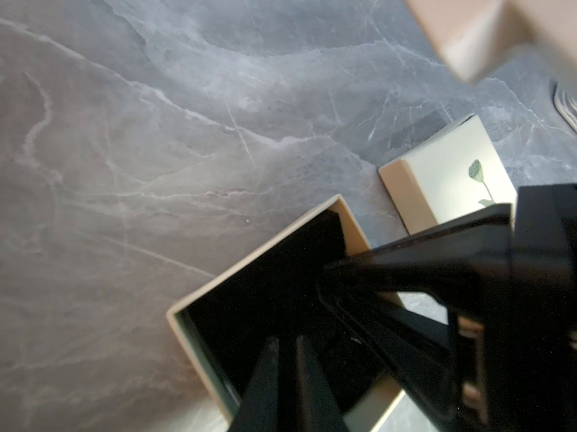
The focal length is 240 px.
What depth would a depth sensor at the camera report for the spot at [143, 265]?
[A] 5.8 cm
[B] 21.6 cm
[C] 11.2 cm
C

From where this photo was taken, how far away is the spot at [436, 394]?
[A] 4.7 cm
[B] 8.2 cm
B

Is the spot at [47, 63] in excess of 20 cm from the lens?
[A] Yes
[B] No
B

Measure how far the spot at [436, 394] and the spot at [510, 408] are from each other.
[A] 2.7 cm
[B] 1.6 cm
[C] 4.5 cm
[D] 1.0 cm
A

Estimate how far from the lens the spot at [510, 408] is.
[A] 5.8 cm
[B] 8.8 cm
A

